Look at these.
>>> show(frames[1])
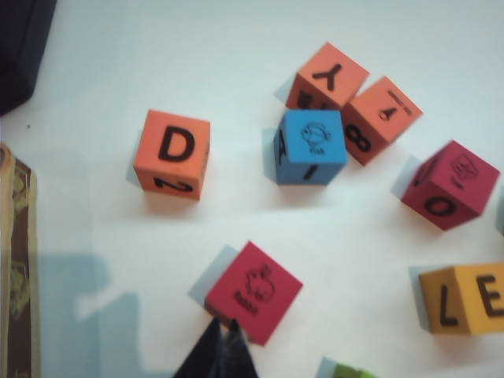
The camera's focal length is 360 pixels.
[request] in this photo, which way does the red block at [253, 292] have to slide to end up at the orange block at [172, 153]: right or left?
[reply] Left.
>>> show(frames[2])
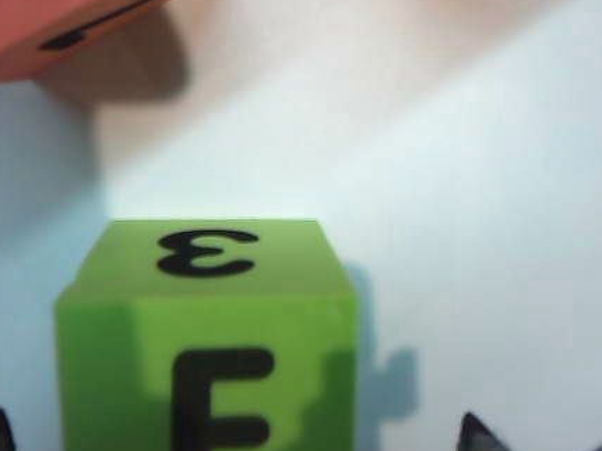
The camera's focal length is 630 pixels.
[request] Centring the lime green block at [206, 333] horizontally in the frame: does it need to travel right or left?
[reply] Right.
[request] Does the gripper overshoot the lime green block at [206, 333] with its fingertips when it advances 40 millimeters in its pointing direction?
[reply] Yep.
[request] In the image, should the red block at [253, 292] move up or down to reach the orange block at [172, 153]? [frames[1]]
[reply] Up.
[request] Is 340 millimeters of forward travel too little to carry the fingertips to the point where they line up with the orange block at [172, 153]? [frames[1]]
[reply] Nope.
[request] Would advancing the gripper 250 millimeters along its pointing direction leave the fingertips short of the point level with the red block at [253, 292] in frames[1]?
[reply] Nope.
